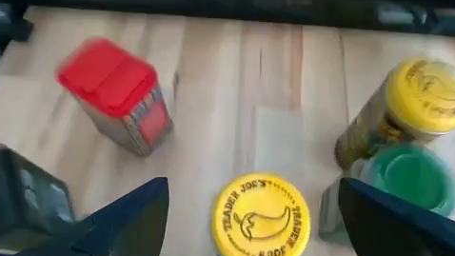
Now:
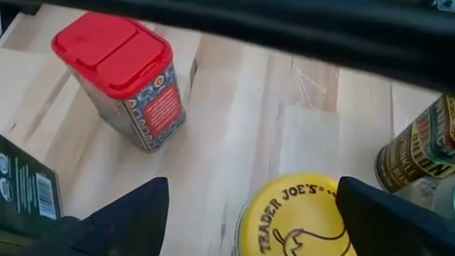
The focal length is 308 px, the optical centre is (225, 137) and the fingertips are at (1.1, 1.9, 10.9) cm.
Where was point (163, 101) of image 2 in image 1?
[152, 114]
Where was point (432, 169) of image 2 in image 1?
[373, 151]
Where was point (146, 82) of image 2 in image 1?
[137, 100]
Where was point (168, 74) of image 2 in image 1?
[155, 92]
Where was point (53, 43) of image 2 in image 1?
[56, 75]
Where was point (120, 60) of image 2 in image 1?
[114, 85]
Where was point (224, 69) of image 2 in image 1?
[202, 79]
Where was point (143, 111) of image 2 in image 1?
[137, 125]
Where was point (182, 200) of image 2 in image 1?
[176, 196]
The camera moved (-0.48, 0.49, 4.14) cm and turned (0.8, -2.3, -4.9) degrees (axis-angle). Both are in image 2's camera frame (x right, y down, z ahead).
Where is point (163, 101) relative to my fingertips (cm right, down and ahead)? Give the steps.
Match in image 1: (152, 114)
Lens distortion: small
With the camera's turn undone = (152, 114) rotated by (-0.8, 2.3, 4.9) degrees = (167, 113)
Disparity in y = 113 - 101 = 12 px
Pixels from centre = 113 - 137 = -24 px
Depth = (focal length * move down - pixels from centre * move ahead) / disparity = (308 * 0.49 - (-24) * 4.14) / 12 = (150.92 - (-99.36)) / 12 = 250.28 / 12 = 20.9 cm
Right of the camera = (x - centre x) * depth / focal length = (163 - 225) * 20.9 / 308 = -4.2 cm
Down from the camera = (y - centre y) * depth / focal length = (101 - 137) * 20.9 / 308 = -2.4 cm
From the fingertips = (right, down, depth) - fingertips = (-4.2, -2.4, 20.9) - (1.1, 1.9, 10.9) = (-5.3, -4.3, 10.0) cm
Is that point where the fingertips would close? no
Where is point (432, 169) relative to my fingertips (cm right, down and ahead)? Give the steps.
Match in image 1: (373, 151)
Lens distortion: small
With the camera's turn undone = (373, 151) rotated by (-0.8, 2.3, 4.9) degrees = (387, 169)
Disparity in x = 387 - 432 = -45 px
Pixels from centre = 387 - 225 = 162 px
Depth = (focal length * move right - pixels from centre * move ahead) / disparity = (308 * (-0.48) - 162 * 4.14) / (-45) = (-147.84 - 670.68) / (-45) = -818.52 / (-45) = 18.2 cm
Right of the camera ~ 12.4 cm
Down from the camera ~ 1.9 cm
From the fingertips = (right, down, depth) - fingertips = (12.4, 1.9, 18.2) - (1.1, 1.9, 10.9) = (11.3, 0.0, 7.3) cm
Is that point where the fingertips would close? no
